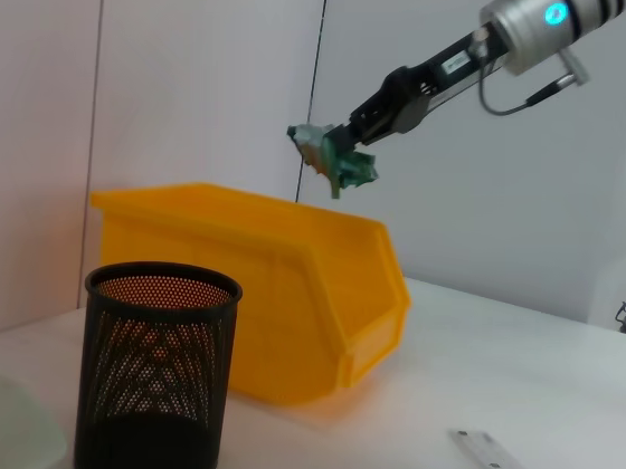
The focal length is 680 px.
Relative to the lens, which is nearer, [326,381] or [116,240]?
[326,381]

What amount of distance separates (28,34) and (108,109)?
0.101 metres

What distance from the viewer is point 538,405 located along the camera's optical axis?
21.52 inches

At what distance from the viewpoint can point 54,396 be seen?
0.448 meters

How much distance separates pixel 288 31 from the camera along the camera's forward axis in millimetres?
822

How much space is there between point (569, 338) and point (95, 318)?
0.549 metres

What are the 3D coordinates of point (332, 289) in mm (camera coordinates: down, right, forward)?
(46, 16, 564)

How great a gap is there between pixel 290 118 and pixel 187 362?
0.574 meters

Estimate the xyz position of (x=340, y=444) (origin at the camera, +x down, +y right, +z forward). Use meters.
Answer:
(0.135, 0.018, 0.440)

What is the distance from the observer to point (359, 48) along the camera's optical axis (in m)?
0.882

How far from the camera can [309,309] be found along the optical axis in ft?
1.445

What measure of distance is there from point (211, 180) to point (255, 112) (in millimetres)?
107

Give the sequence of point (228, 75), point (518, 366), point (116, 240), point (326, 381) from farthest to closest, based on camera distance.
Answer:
point (228, 75) > point (518, 366) > point (116, 240) > point (326, 381)

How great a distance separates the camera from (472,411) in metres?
0.517

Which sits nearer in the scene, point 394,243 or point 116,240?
point 116,240

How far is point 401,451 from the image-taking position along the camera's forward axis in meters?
0.443

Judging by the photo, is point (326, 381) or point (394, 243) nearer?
point (326, 381)

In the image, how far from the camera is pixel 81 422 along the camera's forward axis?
14.26 inches

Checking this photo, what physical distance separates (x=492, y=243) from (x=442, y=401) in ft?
1.203

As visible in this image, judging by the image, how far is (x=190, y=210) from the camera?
0.605 m

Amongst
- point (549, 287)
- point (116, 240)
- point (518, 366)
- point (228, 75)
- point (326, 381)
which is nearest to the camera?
point (326, 381)

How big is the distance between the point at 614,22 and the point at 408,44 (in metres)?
0.235

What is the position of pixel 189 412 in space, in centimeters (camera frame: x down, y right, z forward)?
(9.3, -6.4, 35.8)
